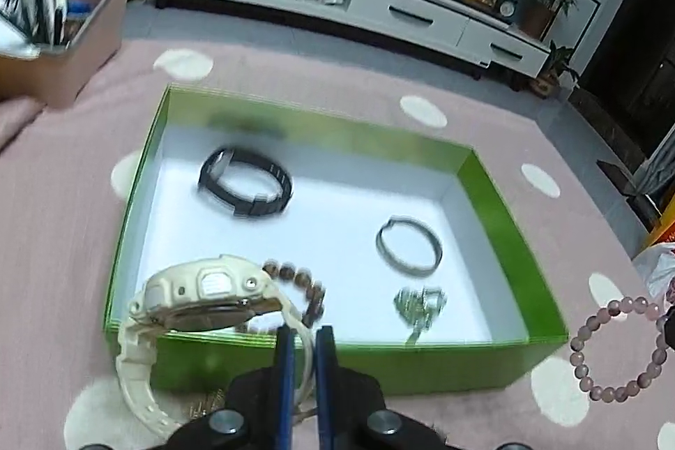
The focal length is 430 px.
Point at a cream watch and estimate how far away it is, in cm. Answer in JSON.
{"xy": [206, 294], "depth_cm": 11.4}
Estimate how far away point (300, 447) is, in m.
0.222
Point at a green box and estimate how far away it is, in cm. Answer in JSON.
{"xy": [199, 364], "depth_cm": 19.7}
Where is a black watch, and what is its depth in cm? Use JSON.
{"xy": [261, 206], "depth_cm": 32.4}
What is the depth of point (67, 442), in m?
0.184
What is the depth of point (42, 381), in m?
0.201
